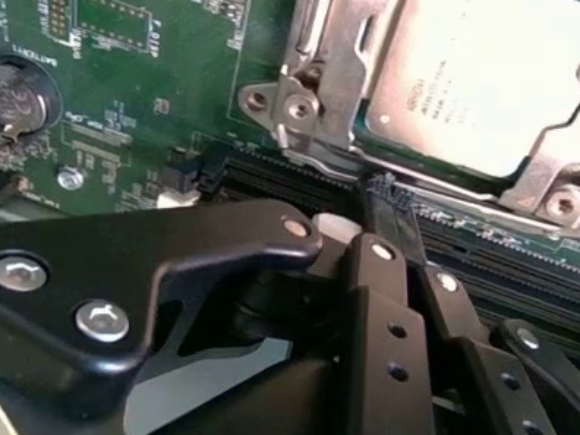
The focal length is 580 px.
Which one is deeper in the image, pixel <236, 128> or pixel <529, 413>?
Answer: Pixel <236, 128>
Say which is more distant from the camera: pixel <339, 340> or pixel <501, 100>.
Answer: Pixel <501, 100>
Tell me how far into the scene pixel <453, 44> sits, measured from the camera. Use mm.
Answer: 123 mm
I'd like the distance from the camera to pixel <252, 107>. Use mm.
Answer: 154 mm
